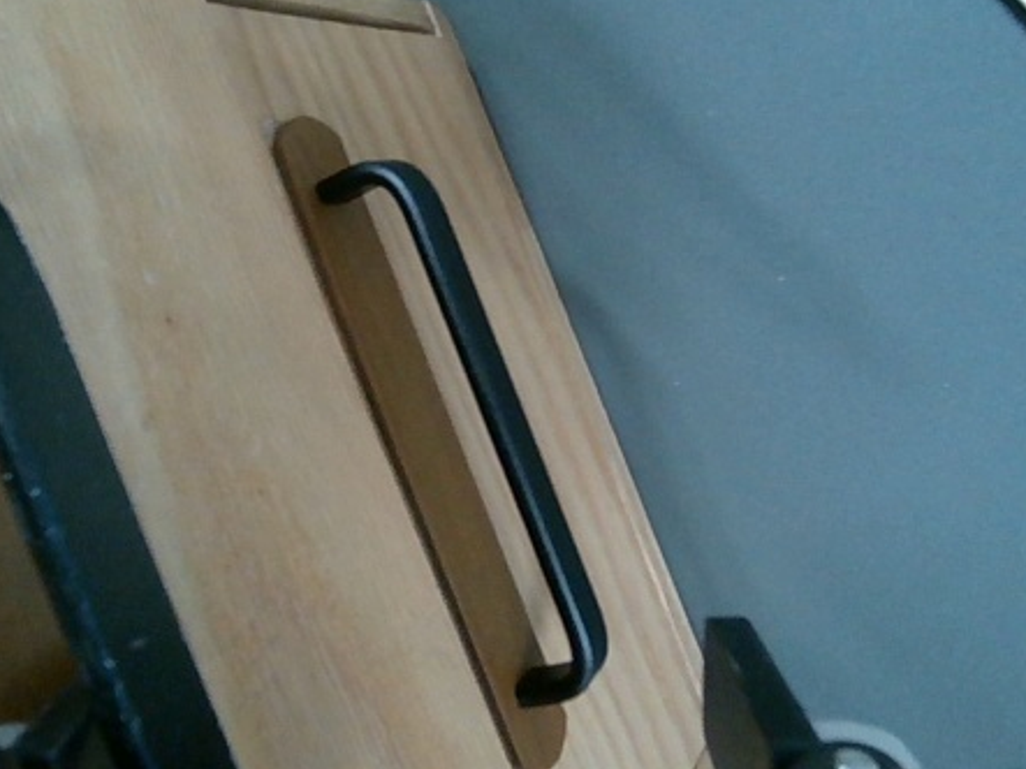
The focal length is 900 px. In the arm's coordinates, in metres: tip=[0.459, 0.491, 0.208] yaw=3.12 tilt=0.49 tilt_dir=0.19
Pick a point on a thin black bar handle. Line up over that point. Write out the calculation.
Thin black bar handle: pixel (557, 684)
Going straight down, the gripper lands at: (431, 634)
Error right in the picture ≈ -0.016 m, ignoring height (the point only appears right of the landing spot because of the viewpoint)
Error up in the picture ≈ -0.072 m
Picture right, in the arm's axes = (cos(yaw), sin(yaw)) = (cos(3.12), sin(3.12)) = (-1.000, 0.022)
Picture up, in the arm's axes = (-sin(yaw), cos(yaw)) = (-0.022, -1.000)
Move = error right × picture right + error up × picture up = -0.016 × (-1.000, 0.022) + (-0.072) × (-0.022, -1.000) = (0.018, 0.072) m
Target = tip + move = (0.459, 0.491) + (0.018, 0.072) = (0.477, 0.563) m
Distance to move = √(0.018² + 0.072²) = 0.074 m
Lined up before the move (within 0.02 m)? 0.074 ≥ 0.02, so no
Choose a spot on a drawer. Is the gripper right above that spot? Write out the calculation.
Drawer: pixel (110, 72)
Going straight down, the gripper lands at: (431, 634)
Error right in the picture ≈ -0.102 m
Error up in the picture ≈ 0.100 m
Picture right, in the arm's axes = (cos(yaw), sin(yaw)) = (cos(3.12), sin(3.12)) = (-1.000, 0.022)
Picture up, in the arm's axes = (-sin(yaw), cos(yaw)) = (-0.022, -1.000)
Move = error right × picture right + error up × picture up = -0.102 × (-1.000, 0.022) + 0.100 × (-0.022, -1.000) = (0.100, -0.102) m
Target = tip + move = (0.459, 0.491) + (0.100, -0.102) = (0.559, 0.389) m
Distance to move = √(0.100² + (-0.102)²) = 0.143 m
Lined up (within 0.02 m)? 0.143 ≥ 0.02, so no
